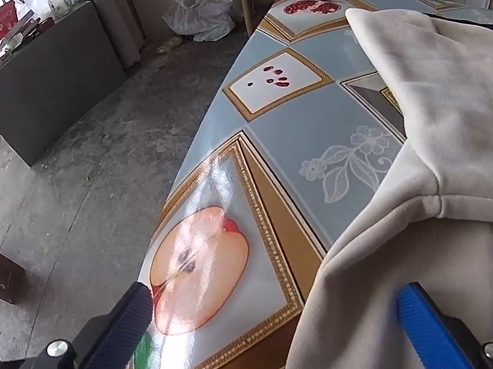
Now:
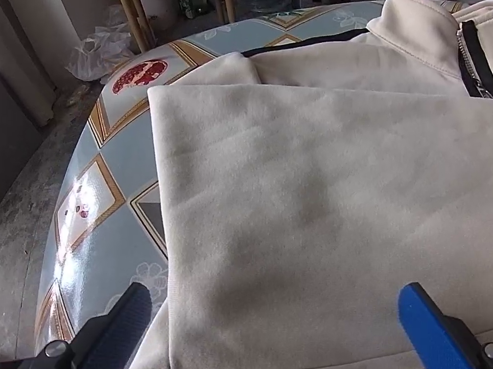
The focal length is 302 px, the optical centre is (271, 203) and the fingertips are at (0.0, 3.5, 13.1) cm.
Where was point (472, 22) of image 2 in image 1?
out of view
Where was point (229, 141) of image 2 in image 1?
[429, 62]
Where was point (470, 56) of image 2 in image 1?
out of view
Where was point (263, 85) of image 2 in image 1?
[444, 37]
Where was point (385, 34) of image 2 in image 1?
out of view
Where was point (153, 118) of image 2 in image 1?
[358, 28]
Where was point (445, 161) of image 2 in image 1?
out of view
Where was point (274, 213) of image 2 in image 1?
[479, 111]
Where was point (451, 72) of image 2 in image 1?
out of view
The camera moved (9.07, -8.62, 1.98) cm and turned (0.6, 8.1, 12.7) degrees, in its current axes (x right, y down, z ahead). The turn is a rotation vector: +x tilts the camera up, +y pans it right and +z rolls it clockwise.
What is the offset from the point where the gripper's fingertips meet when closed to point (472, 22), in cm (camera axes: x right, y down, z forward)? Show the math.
Match in image 1: out of view, so can't triangulate
Depth by eye: about 18.5 cm
Right of the camera: about 17.7 cm
Down from the camera: about -16.0 cm
From the fingertips = (right, down, depth) - fingertips = (17.7, -16.0, 18.5) - (0.0, 3.5, 13.1) = (17.7, -19.5, 5.4) cm
Between the fingers? no
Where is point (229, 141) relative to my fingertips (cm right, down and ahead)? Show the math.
Match in image 1: (429, 62)
Lens distortion: too large to triangulate
Depth by eye: about 17.9 cm
Right of the camera = (x - centre x) * depth / focal length = (229 - 271) * 17.9 / 302 = -2.5 cm
Down from the camera = (y - centre y) * depth / focal length = (141 - 203) * 17.9 / 302 = -3.7 cm
From the fingertips = (right, down, depth) - fingertips = (-2.5, -3.7, 17.9) - (0.0, 3.5, 13.1) = (-2.5, -7.2, 4.8) cm
Between the fingers? no
